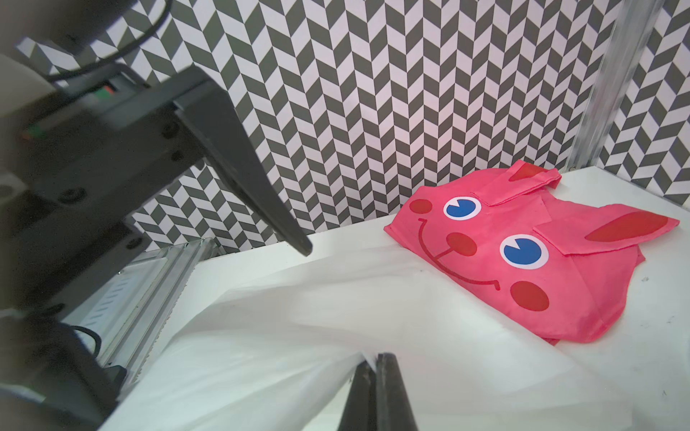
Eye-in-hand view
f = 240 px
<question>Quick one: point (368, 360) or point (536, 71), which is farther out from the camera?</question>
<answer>point (536, 71)</answer>
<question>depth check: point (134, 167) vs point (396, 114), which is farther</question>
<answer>point (396, 114)</answer>
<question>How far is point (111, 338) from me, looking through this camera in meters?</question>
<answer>0.303</answer>
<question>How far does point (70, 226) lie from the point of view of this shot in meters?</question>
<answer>0.099</answer>
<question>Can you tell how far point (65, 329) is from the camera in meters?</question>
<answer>0.103</answer>
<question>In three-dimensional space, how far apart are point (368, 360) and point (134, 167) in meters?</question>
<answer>0.122</answer>
